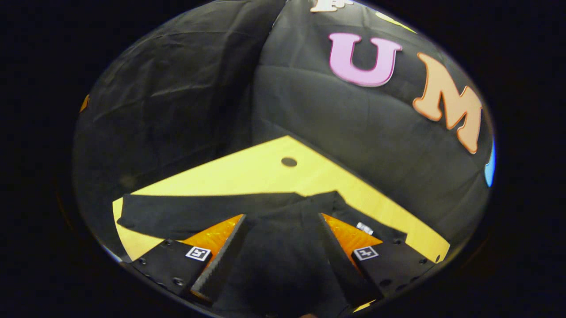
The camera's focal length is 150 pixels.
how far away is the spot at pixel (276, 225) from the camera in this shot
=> approx. 26.7 cm
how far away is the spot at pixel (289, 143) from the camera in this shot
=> approx. 59.6 cm
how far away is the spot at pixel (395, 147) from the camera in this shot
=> approx. 37.7 cm
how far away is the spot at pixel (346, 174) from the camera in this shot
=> approx. 47.3 cm
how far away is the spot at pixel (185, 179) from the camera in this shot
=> approx. 33.6 cm
